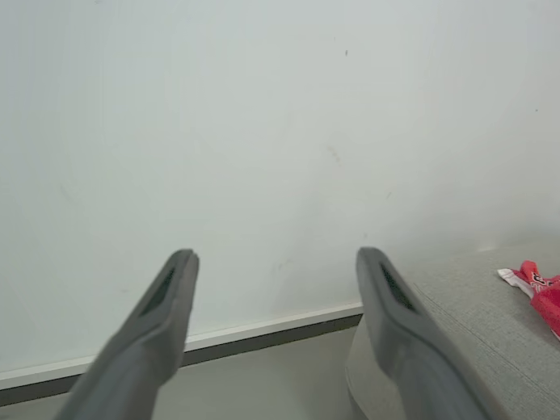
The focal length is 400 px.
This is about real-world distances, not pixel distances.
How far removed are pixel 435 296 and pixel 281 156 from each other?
0.317 m

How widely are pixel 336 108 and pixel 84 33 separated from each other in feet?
1.268

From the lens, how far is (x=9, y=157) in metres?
0.476

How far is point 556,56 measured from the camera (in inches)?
33.81

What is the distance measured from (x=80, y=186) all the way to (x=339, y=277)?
1.802ft

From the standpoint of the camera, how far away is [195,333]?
2.424 ft

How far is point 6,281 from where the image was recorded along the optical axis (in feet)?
1.757

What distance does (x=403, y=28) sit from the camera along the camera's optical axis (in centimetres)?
66.0

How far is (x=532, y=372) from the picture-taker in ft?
1.392

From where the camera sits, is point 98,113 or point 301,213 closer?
point 98,113

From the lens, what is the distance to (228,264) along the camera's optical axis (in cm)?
70.2

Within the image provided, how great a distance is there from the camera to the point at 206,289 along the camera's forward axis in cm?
70.2

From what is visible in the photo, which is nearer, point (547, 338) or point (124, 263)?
point (547, 338)

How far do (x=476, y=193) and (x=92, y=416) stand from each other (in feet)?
3.328

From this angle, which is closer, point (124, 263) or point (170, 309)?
point (170, 309)

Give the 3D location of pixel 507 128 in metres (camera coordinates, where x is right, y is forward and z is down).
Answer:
(0.509, 0.892, -0.183)

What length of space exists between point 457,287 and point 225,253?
37.2 centimetres

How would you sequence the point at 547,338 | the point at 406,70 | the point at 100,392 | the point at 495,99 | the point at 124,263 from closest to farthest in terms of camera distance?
the point at 100,392
the point at 547,338
the point at 124,263
the point at 406,70
the point at 495,99

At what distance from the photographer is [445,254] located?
998mm

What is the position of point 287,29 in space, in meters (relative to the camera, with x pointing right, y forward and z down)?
(0.011, 0.572, -0.258)

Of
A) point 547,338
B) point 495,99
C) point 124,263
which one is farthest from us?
point 495,99

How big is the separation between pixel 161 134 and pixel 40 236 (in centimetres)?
22.0

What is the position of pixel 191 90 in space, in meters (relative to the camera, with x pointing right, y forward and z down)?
(-0.121, 0.546, -0.164)
